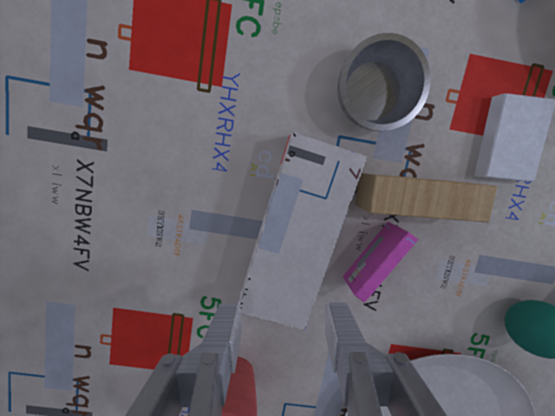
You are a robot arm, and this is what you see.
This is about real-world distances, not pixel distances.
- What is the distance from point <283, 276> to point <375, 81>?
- ~15.6 cm
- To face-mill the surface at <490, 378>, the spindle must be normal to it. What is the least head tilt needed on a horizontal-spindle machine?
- ~66 deg
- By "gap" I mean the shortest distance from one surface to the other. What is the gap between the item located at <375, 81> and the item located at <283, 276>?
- ~1.8 cm
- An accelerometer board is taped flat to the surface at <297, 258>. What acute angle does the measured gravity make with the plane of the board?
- ~90 deg
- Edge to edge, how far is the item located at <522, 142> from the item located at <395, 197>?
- ~0.9 cm
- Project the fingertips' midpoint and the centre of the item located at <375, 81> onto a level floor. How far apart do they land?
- ~14.6 cm
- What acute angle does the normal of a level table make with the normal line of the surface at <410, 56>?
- ~84 deg
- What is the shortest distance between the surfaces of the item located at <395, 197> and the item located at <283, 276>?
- ~0.8 cm
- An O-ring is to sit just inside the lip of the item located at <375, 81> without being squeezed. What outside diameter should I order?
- ~5.2 cm
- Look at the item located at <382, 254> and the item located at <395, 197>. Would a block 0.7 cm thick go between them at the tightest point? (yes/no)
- Yes
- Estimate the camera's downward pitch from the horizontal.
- ~79 deg
